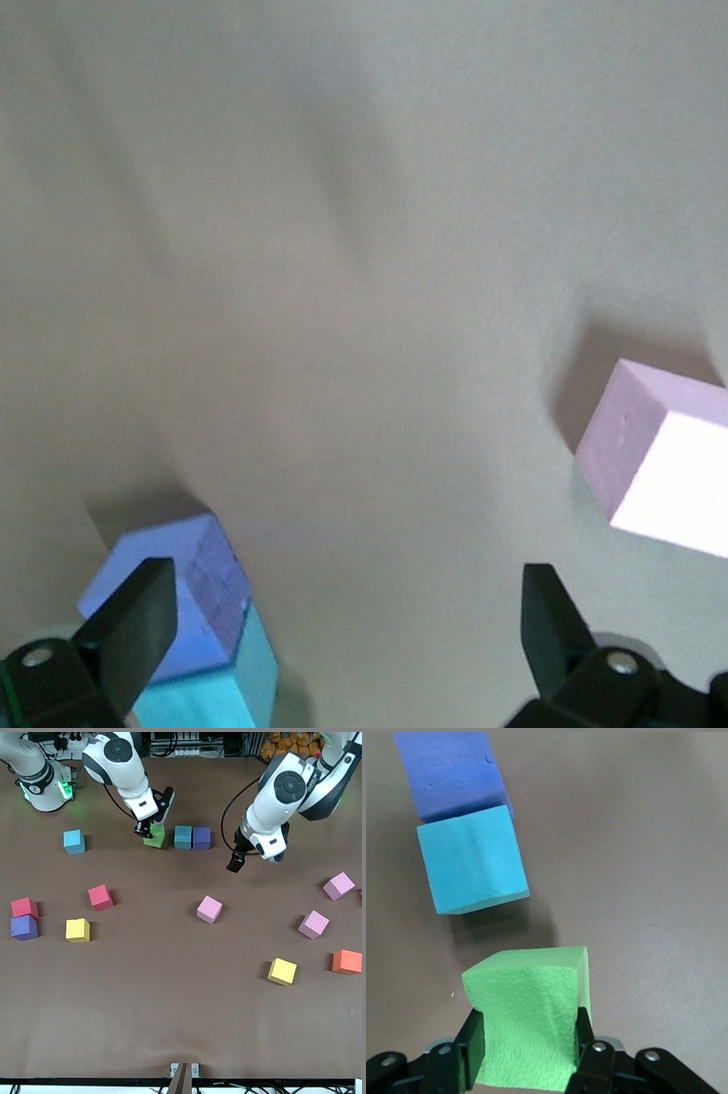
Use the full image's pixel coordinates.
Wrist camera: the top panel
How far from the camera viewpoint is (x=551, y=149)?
0.848 feet

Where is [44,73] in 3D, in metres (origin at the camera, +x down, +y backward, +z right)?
(-0.130, -0.268, -0.143)

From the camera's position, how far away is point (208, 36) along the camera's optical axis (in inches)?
10.08

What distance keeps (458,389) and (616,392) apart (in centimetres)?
7.7

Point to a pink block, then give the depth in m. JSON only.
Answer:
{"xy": [685, 478], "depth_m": 0.242}

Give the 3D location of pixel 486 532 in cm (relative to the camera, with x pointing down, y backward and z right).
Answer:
(9.6, -33.3, 7.0)

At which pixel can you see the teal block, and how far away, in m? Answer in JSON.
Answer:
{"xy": [223, 689], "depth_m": 0.319}

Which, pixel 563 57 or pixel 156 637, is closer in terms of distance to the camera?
pixel 156 637

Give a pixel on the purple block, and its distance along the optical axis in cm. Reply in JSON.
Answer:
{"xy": [213, 588], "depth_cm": 32.0}

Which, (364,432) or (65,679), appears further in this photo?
(364,432)

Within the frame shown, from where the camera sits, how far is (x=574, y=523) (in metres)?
0.326

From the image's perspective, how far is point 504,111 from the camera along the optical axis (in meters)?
0.255

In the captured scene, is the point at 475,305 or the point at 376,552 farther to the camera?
the point at 376,552

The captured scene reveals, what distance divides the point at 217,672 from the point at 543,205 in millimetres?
295

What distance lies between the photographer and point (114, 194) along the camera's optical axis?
284 millimetres

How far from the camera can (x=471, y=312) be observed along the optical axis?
0.946 ft

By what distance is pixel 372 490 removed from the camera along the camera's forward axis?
33.0 cm

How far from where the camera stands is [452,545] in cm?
33.8

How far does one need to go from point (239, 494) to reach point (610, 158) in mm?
260

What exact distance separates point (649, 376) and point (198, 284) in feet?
0.736
